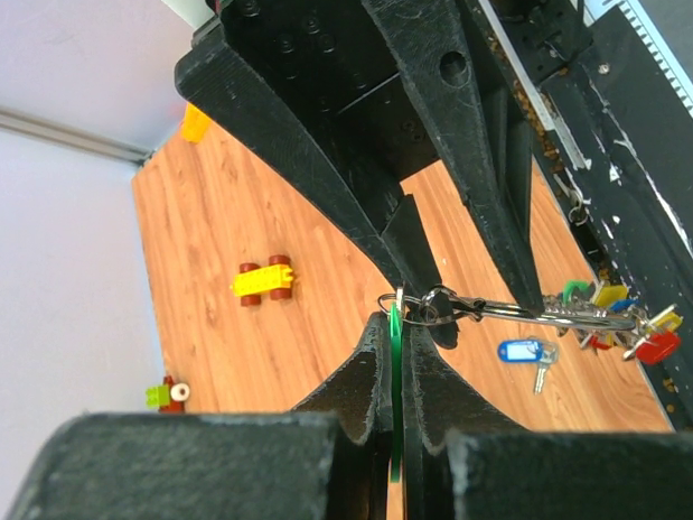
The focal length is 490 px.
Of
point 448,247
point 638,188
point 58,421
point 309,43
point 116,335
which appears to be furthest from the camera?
point 116,335

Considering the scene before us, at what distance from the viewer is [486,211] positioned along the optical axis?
140 mm

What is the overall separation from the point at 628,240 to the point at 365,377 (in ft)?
1.377

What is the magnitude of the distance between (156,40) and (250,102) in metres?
0.795

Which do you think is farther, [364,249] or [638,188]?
[638,188]

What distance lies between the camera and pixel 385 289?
1.944 feet

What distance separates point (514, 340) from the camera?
478mm

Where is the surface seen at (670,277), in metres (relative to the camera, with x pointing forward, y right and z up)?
(0.396, 0.285, -0.015)

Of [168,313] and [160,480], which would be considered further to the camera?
[168,313]

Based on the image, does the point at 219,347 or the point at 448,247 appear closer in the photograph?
the point at 448,247

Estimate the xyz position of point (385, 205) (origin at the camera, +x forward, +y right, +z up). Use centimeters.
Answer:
(17.3, 1.4, 1.9)

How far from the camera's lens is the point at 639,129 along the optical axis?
1.388 feet

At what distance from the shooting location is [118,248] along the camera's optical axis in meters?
0.937

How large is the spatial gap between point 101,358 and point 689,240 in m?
0.833

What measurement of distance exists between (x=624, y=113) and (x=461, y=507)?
501mm

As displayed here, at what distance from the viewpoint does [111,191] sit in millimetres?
984

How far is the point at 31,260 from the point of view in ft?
2.695

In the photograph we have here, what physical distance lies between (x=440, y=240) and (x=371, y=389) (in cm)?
47.6

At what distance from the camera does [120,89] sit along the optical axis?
89.4cm

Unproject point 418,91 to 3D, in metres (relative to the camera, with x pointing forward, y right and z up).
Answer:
(0.133, 0.020, 0.047)

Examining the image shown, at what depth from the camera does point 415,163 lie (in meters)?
0.198

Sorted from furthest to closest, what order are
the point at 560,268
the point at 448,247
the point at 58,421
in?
the point at 58,421, the point at 448,247, the point at 560,268

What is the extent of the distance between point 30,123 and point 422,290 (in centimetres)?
96.7
